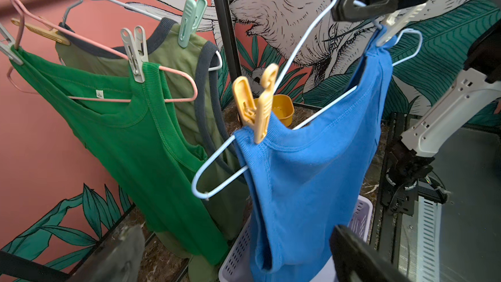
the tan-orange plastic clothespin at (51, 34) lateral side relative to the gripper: left
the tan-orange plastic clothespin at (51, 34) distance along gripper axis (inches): 11.5
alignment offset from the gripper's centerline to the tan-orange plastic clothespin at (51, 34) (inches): left by 12.2 / up by 2.7
